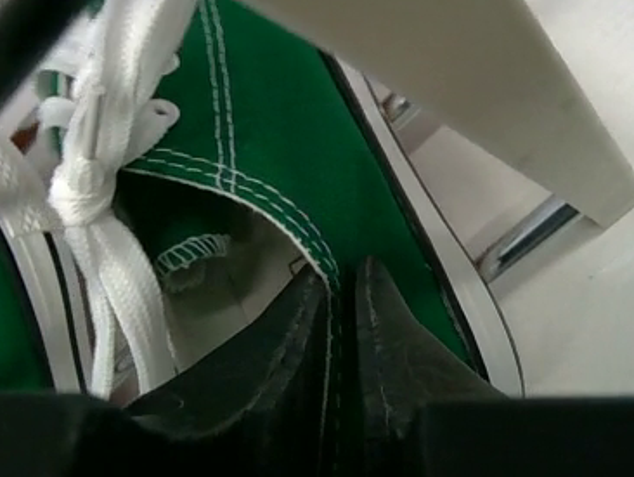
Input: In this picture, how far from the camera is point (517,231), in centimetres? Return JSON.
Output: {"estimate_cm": 21.3}
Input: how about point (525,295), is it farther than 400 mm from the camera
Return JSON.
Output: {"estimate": false}
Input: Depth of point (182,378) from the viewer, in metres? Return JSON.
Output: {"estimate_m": 0.089}
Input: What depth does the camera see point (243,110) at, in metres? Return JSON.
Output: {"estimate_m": 0.156}
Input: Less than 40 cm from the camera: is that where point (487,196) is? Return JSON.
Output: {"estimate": true}
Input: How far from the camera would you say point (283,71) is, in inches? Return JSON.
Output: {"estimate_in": 6.5}
